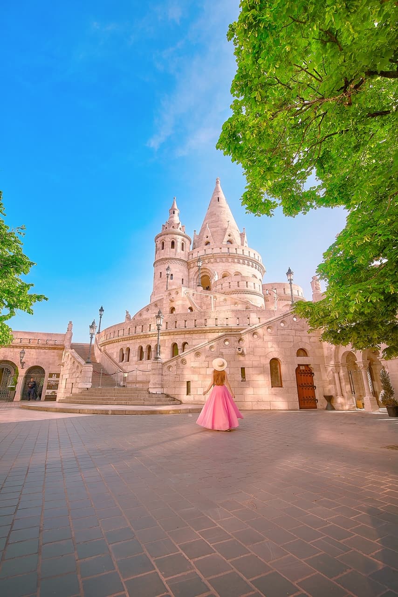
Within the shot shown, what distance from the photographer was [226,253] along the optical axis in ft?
138

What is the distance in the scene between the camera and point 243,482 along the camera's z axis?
3.79 m

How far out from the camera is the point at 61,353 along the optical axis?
97.0 ft

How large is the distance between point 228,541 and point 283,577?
1.98 ft

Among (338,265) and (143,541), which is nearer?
(143,541)

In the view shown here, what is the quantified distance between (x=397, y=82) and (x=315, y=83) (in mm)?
1318

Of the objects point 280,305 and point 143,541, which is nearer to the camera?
point 143,541

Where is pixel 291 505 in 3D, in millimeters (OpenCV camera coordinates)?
(1074, 2412, 3102)

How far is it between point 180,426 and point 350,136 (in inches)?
345

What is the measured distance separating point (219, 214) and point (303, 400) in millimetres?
40148

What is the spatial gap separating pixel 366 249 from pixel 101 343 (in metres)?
26.6

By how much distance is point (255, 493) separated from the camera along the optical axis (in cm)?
343

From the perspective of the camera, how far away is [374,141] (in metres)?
5.43

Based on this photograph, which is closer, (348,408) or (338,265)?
(338,265)

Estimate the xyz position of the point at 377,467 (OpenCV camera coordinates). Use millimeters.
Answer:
(2986, 2822, 4453)

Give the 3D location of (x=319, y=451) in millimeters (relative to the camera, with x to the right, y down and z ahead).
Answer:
(2475, 3145, 5461)

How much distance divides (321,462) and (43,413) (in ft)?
45.1

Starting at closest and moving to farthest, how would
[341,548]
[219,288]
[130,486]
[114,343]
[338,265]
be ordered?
[341,548]
[130,486]
[338,265]
[114,343]
[219,288]

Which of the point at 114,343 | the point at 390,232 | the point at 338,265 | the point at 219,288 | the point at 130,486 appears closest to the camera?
the point at 130,486

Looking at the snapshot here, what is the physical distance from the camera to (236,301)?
26.2 meters

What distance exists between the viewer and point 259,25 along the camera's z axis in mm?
3326

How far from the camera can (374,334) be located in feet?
19.7

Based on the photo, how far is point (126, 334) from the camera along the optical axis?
79.0ft
